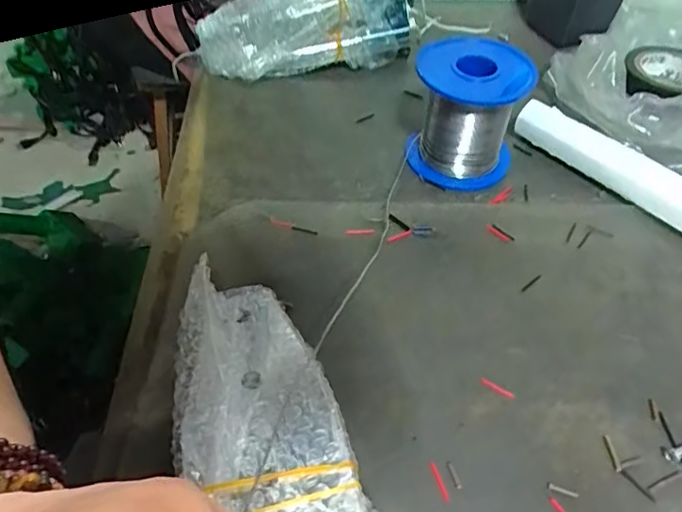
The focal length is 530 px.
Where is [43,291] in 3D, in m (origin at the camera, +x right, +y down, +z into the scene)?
(-0.458, 0.054, 0.813)

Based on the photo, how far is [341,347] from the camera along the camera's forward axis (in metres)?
0.244

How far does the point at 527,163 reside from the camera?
0.343 m

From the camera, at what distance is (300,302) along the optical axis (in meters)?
0.263

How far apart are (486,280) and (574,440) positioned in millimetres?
87

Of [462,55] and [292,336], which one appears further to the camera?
[462,55]

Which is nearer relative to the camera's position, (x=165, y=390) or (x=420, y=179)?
(x=165, y=390)

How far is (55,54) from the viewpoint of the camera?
129.4 cm

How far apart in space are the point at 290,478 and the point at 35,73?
141.0 cm

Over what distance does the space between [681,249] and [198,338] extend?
25.7cm

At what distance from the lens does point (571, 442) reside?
0.723 ft

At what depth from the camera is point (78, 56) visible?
3.874 feet

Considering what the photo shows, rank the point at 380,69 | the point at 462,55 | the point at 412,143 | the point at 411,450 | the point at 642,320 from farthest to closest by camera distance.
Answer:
1. the point at 380,69
2. the point at 412,143
3. the point at 462,55
4. the point at 642,320
5. the point at 411,450

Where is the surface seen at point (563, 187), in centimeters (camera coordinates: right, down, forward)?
(13.5, -4.1, 32.1)

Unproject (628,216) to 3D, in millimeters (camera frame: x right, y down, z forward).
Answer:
(166, -23, 304)

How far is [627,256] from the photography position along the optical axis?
0.286 metres

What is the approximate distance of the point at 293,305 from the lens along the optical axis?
10.31 inches

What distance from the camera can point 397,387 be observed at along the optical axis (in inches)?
9.27

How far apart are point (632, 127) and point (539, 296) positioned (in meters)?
0.156

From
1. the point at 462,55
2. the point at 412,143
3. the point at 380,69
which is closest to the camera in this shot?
the point at 462,55

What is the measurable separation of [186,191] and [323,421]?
0.175 metres

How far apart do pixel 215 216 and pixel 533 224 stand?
18.1 cm

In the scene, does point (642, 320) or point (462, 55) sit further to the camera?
point (462, 55)
